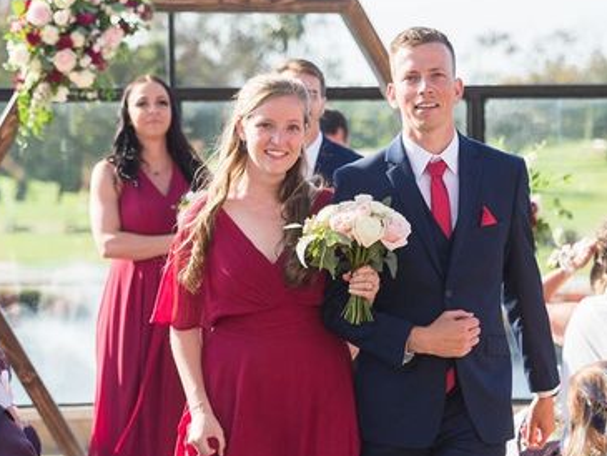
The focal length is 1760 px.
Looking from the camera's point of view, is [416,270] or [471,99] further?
[471,99]

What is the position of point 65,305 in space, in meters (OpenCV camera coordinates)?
(-1.38, 0.45, 10.18)

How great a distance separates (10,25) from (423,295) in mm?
3850

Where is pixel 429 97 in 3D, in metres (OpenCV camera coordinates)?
(0.35, -0.36, 4.95)

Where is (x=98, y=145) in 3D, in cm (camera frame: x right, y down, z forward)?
(-117, -47, 1006)

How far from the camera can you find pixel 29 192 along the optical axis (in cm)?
1003

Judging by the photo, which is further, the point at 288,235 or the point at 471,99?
the point at 471,99

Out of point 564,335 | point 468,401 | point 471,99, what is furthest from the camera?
point 471,99

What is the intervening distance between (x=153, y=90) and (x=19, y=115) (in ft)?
4.84

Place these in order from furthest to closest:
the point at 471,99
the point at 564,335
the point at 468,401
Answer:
the point at 471,99 → the point at 564,335 → the point at 468,401

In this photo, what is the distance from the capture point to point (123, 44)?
8.11 meters

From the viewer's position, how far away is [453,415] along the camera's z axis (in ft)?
16.1

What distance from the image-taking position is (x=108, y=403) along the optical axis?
7.04 metres

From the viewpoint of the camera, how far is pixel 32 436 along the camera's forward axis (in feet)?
16.6

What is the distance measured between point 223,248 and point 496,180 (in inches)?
31.5

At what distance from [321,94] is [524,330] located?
2.02m

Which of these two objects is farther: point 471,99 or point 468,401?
point 471,99

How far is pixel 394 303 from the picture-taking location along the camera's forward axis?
194 inches

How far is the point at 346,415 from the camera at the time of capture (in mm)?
5038

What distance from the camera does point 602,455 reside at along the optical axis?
5.80 metres

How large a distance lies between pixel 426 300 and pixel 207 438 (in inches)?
29.5

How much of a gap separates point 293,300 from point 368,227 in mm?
476

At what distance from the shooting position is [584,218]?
35.1 ft
